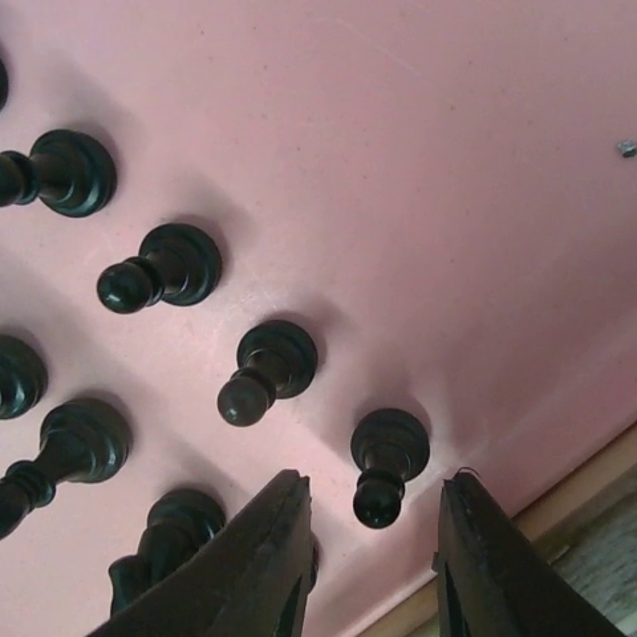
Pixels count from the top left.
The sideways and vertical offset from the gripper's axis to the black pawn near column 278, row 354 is 0.8 inches to the left and 0.9 inches up.
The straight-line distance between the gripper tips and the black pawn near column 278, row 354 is 1.3 inches.
